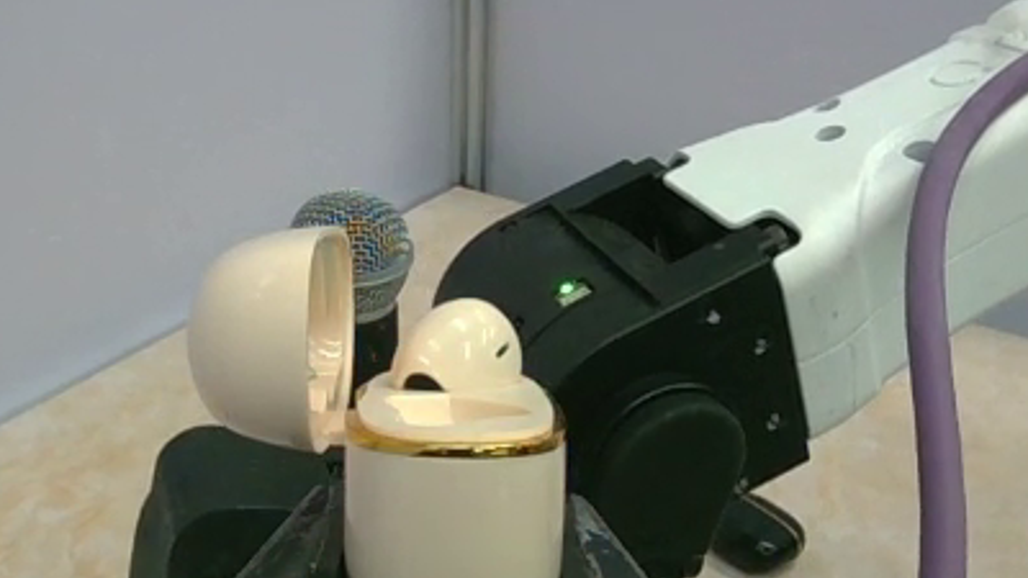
| the whitish earbud @ column 456, row 355 real width | 0.012 metres. |
| distance camera to the whitish earbud @ column 456, row 355 | 0.111 metres. |
